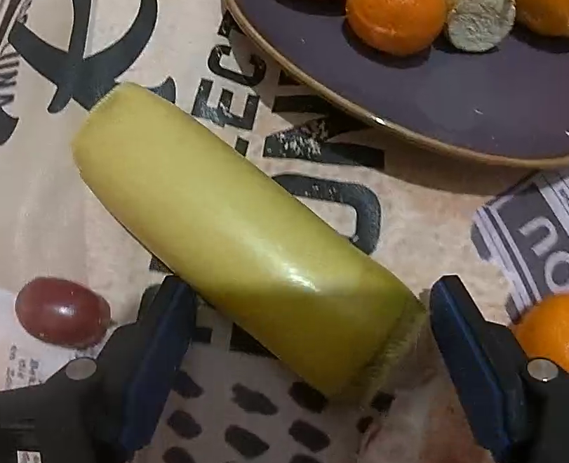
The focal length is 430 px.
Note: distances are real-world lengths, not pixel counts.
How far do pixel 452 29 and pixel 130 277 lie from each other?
0.145 m

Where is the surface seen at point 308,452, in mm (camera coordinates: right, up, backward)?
(5, -61, -108)

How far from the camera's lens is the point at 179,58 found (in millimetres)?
147

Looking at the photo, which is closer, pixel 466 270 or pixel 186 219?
pixel 186 219

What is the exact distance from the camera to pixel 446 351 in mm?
96

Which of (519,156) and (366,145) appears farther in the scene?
(366,145)

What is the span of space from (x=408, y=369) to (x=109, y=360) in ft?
0.245

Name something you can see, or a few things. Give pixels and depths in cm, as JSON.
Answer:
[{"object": "dark plate", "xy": [491, 113], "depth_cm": 14.1}, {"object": "dark red grape-like fruit", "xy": [59, 310], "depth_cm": 10.7}]

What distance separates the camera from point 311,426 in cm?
11.2

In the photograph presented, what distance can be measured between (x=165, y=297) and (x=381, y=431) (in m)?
0.063

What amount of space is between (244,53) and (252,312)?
0.338ft

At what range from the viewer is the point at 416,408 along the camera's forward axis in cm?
10.0

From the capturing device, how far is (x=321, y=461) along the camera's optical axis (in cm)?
10.7

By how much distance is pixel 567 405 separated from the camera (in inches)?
2.45

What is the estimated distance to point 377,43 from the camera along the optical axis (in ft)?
0.454

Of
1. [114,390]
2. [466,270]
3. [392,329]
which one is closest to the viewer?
[114,390]

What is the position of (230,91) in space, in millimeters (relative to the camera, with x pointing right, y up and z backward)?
(-20, 50, -150)

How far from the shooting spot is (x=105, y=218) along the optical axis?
0.129 m
